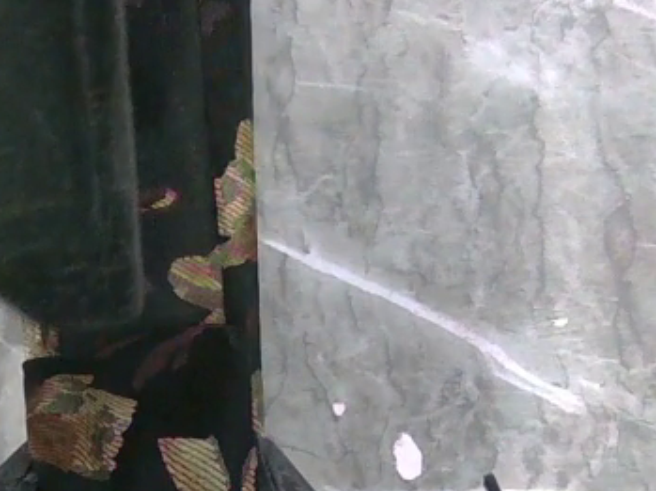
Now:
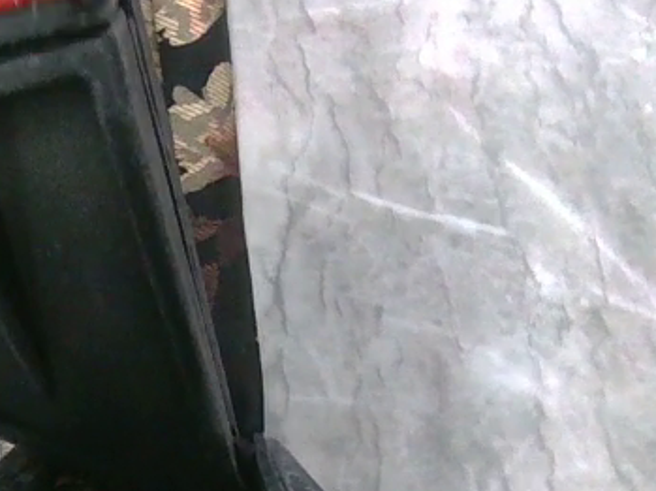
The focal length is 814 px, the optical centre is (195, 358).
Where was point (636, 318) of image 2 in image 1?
[638, 19]
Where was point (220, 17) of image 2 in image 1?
out of view
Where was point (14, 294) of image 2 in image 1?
moved
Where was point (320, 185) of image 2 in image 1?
out of view
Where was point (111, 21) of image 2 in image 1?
moved
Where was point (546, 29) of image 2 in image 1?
out of view
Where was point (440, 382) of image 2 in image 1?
[442, 73]
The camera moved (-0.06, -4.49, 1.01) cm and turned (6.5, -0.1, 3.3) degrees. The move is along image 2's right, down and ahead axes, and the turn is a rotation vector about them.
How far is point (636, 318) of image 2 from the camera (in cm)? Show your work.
Match in image 1: (638, 19)
Lens distortion: small
Without the rotation = (638, 19) rotated by (-6.5, 0.1, -3.3) degrees = (605, 99)
Disparity in y = 99 - 318 = -219 px
Pixels from centre = 99 - 358 = -259 px
Depth = (focal length * move down - pixels from centre * move ahead) / disparity = (814 * (-4.49) - (-259) * 1.01) / (-219) = (-3654.86 - (-261.59)) / (-219) = -3393.27 / (-219) = 15.5 cm
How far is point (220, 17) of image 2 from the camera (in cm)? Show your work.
Match in image 1: out of view, so can't triangulate
Depth by eye: about 17.5 cm
